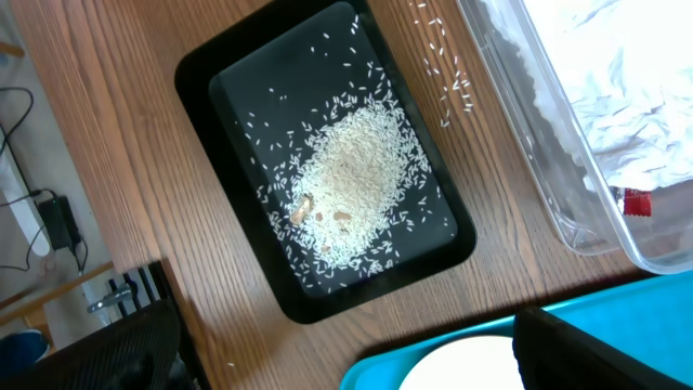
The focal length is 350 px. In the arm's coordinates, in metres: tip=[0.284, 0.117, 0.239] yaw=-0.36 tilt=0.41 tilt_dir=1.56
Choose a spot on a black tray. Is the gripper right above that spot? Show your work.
Black tray: at (279, 66)
Going straight down, the gripper lands at: (384, 213)
Gap right in the image ≈ -0.103 m
Gap up in the image ≈ 0.141 m
Image right, in the arm's axes = (cos(yaw), sin(yaw)) = (cos(-0.36), sin(-0.36)) = (0.936, -0.352)
Image up, in the arm's axes = (-sin(yaw), cos(yaw)) = (0.352, 0.936)
Move = gap right · image right + gap up · image up = -0.103 · (0.936, -0.352) + 0.141 · (0.352, 0.936) = (-0.047, 0.168) m
Target = tip + move = (0.284, 0.117) + (-0.047, 0.168) = (0.237, 0.285) m
Length of the move = √((-0.047)² + 0.168²) = 0.174 m
Lined up (within 0.02 m)? 0.174 ≥ 0.02, so no
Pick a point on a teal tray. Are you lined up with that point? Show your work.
Teal tray: at (636, 315)
Going straight down, the gripper lands at: (384, 213)
Gap right in the image ≈ 0.223 m
Gap up in the image ≈ -0.085 m
Image right, in the arm's axes = (cos(yaw), sin(yaw)) = (cos(-0.36), sin(-0.36)) = (0.936, -0.352)
Image up, in the arm's axes = (-sin(yaw), cos(yaw)) = (0.352, 0.936)
Move = gap right · image right + gap up · image up = 0.223 · (0.936, -0.352) + (-0.085) · (0.352, 0.936) = (0.179, -0.158) m
Target = tip + move = (0.284, 0.117) + (0.179, -0.158) = (0.463, -0.041) m
Length of the move = √(0.179² + (-0.158)²) = 0.239 m
Lined up (within 0.02 m)? 0.239 ≥ 0.02, so no
